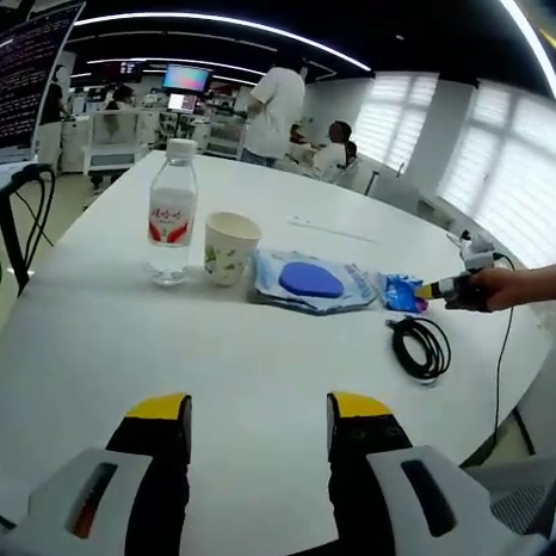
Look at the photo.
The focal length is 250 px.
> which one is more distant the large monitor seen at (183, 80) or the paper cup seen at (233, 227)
the large monitor
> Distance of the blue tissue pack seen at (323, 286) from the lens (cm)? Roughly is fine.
~38 cm
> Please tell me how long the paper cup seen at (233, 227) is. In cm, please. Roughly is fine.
~10 cm
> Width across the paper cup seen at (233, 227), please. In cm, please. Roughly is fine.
~6 cm
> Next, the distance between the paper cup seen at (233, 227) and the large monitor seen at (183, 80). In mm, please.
~3252 mm
